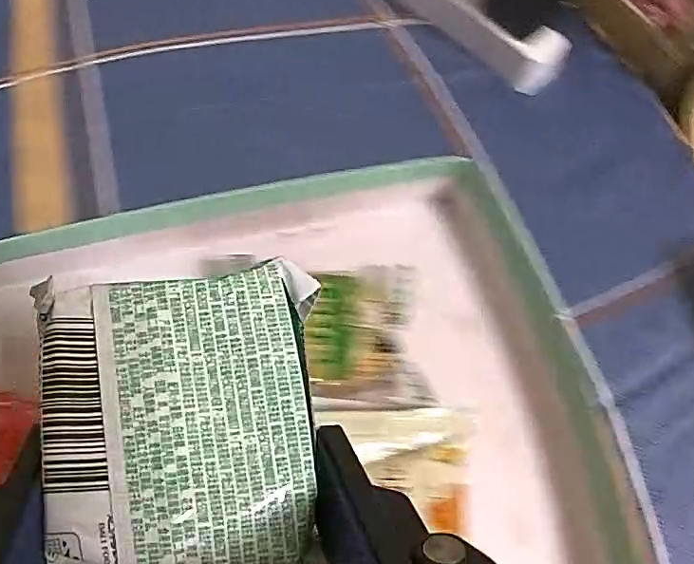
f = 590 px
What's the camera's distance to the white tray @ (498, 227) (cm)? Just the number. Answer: 26.8
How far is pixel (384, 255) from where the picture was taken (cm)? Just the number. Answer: 27.5
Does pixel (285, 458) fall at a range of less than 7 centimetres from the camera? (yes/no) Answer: no
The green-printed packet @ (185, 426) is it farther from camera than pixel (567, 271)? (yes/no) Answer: no
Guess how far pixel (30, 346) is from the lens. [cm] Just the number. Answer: 22.2
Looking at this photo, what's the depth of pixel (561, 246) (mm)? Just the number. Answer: 299
